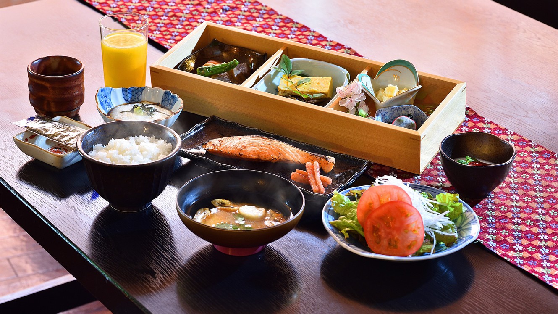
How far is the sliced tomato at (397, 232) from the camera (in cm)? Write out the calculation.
Opposite edges: (362, 226), (423, 226)
Real span ≈ 7.1 cm
Apparent span = 423 − 362 = 61 px
Focal length ≈ 1250 px
Distance = focal length × real span ÷ apparent span = 1250 × 7.1 ÷ 61 = 145.5 cm
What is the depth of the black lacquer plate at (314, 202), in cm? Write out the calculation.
Opposite edges: (180, 135), (350, 184)
Real span ≈ 23.4 cm
Apparent span = √((350 − 180)² + (184 − 135)²) = 177 px
Distance = focal length × real span ÷ apparent span = 1250 × 23.4 ÷ 177 = 165.3 cm
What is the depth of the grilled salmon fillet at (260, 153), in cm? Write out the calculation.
Opposite edges: (209, 140), (335, 160)
Real span ≈ 16.7 cm
Apparent span = √((335 − 209)² + (160 − 140)²) = 128 px
Distance = focal length × real span ÷ apparent span = 1250 × 16.7 ÷ 128 = 163.1 cm
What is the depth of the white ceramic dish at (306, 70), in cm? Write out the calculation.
Opposite edges: (253, 88), (349, 75)
Real span ≈ 14.2 cm
Apparent span = √((349 − 253)² + (88 − 75)²) = 97 px
Distance = focal length × real span ÷ apparent span = 1250 × 14.2 ÷ 97 = 183.0 cm
